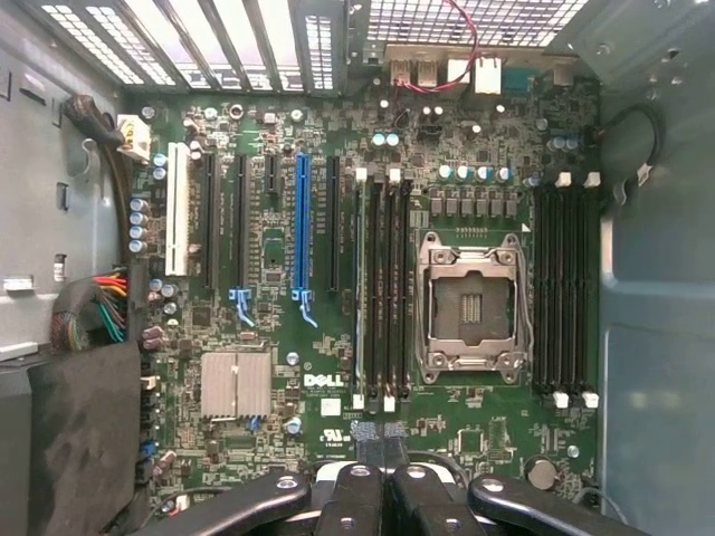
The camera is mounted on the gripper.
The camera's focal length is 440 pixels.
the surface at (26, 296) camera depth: 21.1 centimetres.
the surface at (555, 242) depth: 30.7 centimetres.
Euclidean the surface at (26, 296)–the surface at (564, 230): 32.4 centimetres.
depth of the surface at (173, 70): 27.0 centimetres.
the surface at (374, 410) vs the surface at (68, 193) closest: The surface at (68, 193).
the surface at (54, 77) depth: 22.8 centimetres.
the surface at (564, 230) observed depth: 30.7 centimetres.
